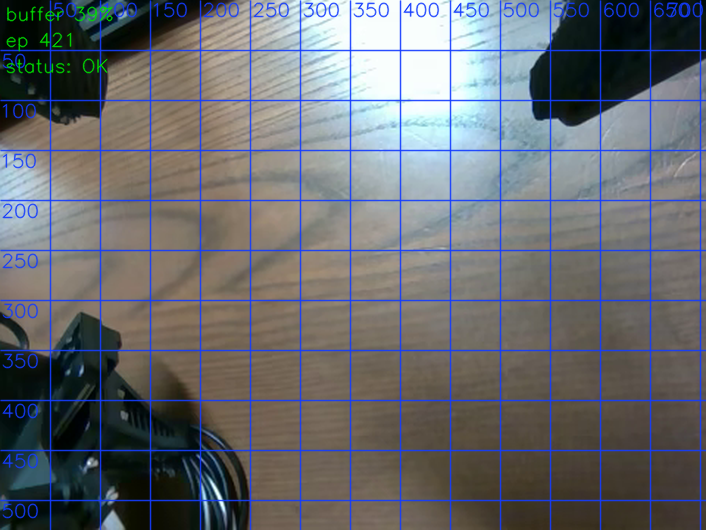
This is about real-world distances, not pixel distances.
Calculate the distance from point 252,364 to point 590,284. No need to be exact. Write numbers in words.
Eight inches.
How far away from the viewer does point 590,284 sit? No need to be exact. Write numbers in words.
Ten inches.
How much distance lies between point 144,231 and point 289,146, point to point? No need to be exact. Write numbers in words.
Five inches.
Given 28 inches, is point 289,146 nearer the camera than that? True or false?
True.
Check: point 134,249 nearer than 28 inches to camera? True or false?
True.
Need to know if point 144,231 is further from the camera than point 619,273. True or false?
True.
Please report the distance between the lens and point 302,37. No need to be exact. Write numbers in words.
Twelve inches.
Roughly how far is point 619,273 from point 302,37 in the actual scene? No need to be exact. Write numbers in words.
Nine inches.
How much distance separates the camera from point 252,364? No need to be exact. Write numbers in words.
Twelve inches.
